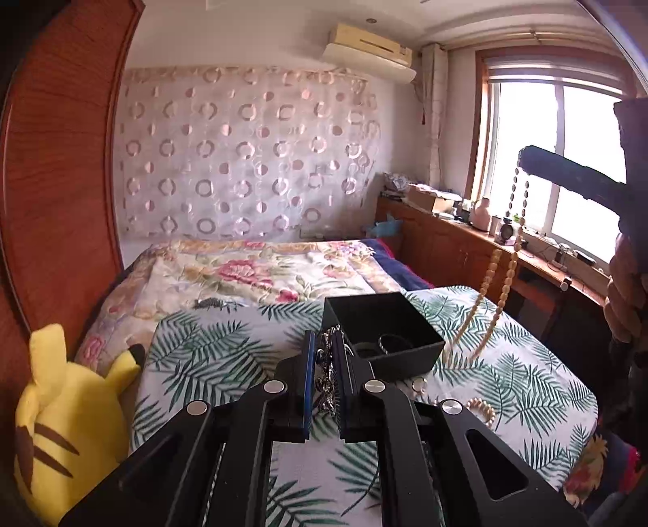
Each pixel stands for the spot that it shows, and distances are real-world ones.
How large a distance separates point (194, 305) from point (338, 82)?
209.8 centimetres

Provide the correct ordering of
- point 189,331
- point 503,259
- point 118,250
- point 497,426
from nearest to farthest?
point 497,426 → point 189,331 → point 118,250 → point 503,259

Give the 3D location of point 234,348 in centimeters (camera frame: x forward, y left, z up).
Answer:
(32.1, 12.4, -10.1)

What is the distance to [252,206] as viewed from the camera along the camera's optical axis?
6.565 ft

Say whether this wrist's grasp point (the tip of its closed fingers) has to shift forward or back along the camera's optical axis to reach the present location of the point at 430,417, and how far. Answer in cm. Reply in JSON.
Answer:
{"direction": "back", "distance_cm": 6.3}

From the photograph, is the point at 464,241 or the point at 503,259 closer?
the point at 503,259

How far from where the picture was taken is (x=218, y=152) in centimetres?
168.8

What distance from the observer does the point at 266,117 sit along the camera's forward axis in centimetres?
168.6

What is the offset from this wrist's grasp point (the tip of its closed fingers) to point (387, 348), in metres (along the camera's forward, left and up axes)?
(0.210, -0.092, -0.069)

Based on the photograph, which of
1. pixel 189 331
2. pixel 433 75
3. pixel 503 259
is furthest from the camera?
pixel 433 75

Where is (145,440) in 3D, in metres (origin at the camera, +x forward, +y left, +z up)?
(0.166, 0.186, -0.171)

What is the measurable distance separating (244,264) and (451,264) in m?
1.355

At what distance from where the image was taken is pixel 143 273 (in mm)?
921

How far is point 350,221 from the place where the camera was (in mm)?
2341

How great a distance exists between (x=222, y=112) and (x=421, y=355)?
6.868 ft

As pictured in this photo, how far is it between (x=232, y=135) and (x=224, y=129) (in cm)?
8.6

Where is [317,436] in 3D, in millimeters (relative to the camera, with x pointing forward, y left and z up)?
(219, 6, -165)

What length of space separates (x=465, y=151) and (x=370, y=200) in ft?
3.450

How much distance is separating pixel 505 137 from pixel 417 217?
3.719 feet

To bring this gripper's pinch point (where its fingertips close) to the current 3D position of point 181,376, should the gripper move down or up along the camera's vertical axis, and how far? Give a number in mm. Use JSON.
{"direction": "down", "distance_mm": 91}

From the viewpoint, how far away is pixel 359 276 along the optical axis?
122.2 centimetres

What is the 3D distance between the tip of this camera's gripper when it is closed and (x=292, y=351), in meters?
0.217

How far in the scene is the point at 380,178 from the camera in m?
2.271

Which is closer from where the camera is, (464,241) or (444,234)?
(464,241)

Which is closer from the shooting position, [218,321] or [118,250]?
[218,321]

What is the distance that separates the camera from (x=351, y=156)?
2.063m

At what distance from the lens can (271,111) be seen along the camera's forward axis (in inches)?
65.96
